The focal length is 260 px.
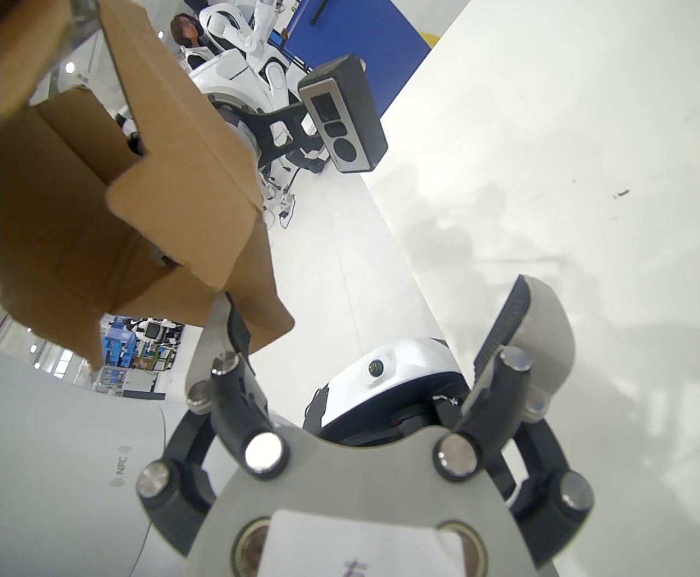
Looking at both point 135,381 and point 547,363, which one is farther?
point 135,381

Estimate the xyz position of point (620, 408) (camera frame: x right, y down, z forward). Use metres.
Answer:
(0.184, 0.093, 0.175)

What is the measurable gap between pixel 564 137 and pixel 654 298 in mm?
179

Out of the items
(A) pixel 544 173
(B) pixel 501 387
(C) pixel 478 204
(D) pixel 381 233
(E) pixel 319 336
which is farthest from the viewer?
(E) pixel 319 336

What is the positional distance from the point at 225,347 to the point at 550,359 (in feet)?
0.333

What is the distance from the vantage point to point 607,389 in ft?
0.604

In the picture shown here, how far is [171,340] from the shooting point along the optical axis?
411.7cm

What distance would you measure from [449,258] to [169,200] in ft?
0.986

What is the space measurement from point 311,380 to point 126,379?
4.074 meters

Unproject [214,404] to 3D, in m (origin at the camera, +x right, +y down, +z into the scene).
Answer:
(-0.040, 0.035, 0.070)

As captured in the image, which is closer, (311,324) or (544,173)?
(544,173)

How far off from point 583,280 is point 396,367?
52.7cm

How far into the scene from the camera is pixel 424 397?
2.132 ft

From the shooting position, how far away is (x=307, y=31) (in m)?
1.068

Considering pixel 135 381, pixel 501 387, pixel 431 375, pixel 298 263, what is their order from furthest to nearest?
pixel 135 381 → pixel 298 263 → pixel 431 375 → pixel 501 387

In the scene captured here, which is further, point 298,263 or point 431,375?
point 298,263

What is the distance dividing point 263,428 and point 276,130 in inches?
8.60

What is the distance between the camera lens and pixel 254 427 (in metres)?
0.063

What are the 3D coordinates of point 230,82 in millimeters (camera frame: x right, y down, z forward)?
(-110, -165, 211)

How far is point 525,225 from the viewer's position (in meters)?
0.266

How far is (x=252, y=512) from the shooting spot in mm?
47

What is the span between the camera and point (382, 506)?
4.9cm

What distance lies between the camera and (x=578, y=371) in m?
0.201
